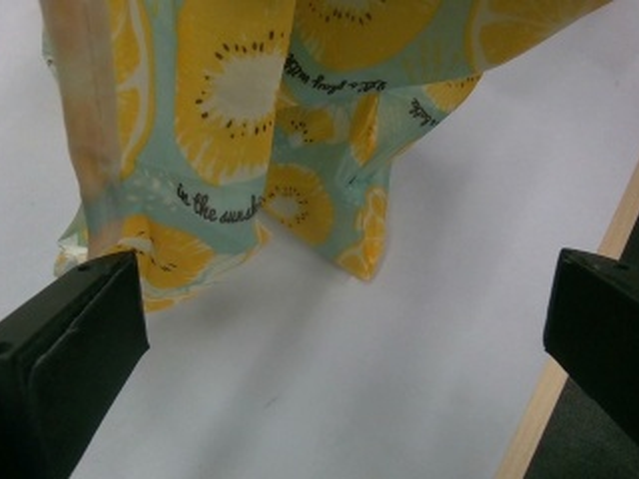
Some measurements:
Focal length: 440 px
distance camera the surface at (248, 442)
Roughly 188 millimeters

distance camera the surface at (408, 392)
Roughly 211 millimeters

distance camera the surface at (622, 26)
Roughly 356 millimeters

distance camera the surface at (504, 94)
Roughly 301 millimeters

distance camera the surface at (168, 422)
Roughly 185 millimeters

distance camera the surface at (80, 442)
Roughly 68 millimeters

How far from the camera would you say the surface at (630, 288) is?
Roughly 74 millimeters

